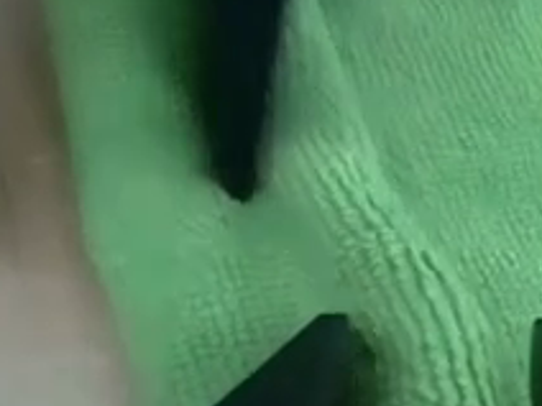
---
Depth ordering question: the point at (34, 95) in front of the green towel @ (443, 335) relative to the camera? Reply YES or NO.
NO.
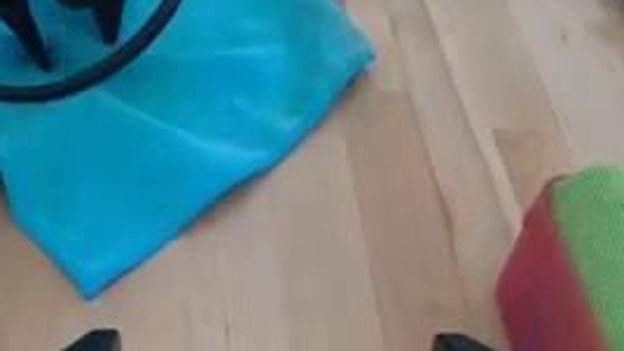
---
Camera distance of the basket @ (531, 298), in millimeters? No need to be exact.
Maybe 364 millimetres.
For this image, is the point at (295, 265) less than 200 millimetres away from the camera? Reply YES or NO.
NO.
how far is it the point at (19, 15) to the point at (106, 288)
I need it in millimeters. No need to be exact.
Close to 143 millimetres.
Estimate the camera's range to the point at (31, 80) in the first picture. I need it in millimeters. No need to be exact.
Somewhere near 143 millimetres.
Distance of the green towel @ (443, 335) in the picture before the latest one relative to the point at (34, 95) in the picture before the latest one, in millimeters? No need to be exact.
That's roughly 77 millimetres.
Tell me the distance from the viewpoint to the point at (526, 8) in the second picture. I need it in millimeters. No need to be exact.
It's roughly 573 millimetres from the lens.
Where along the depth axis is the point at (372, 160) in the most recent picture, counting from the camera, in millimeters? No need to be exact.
It's roughly 438 millimetres from the lens.
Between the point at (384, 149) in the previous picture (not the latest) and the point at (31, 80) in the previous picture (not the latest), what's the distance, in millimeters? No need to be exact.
I get 59 millimetres.
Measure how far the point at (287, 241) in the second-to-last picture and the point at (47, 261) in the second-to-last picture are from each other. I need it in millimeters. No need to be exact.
Best guess: 36 millimetres.
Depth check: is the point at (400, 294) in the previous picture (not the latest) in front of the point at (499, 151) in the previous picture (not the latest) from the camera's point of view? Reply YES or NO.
YES.
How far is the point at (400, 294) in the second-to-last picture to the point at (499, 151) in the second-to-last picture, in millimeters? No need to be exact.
Around 38 millimetres.
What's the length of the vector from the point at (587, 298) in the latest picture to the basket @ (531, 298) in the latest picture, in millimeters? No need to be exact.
About 41 millimetres apart.
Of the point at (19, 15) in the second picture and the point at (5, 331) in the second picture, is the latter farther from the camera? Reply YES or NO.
NO.
